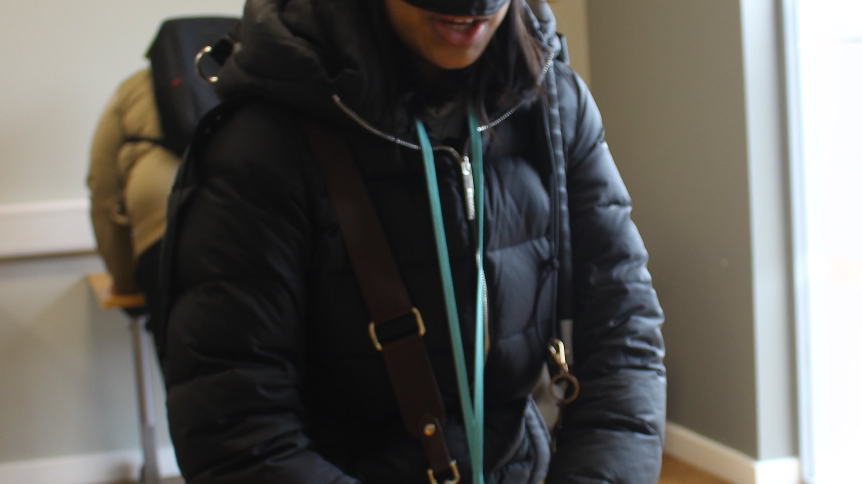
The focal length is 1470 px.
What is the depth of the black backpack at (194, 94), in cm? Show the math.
Edge pixels: (221, 16), (179, 156)
Physical size ~ 42.3 cm
Size in the image = sqrt((221 - 179)**2 + (156 - 16)**2) = 146 px
Depth = focal length * physical size / size in the image = 1470 * 42.3 / 146 = 425.9 cm
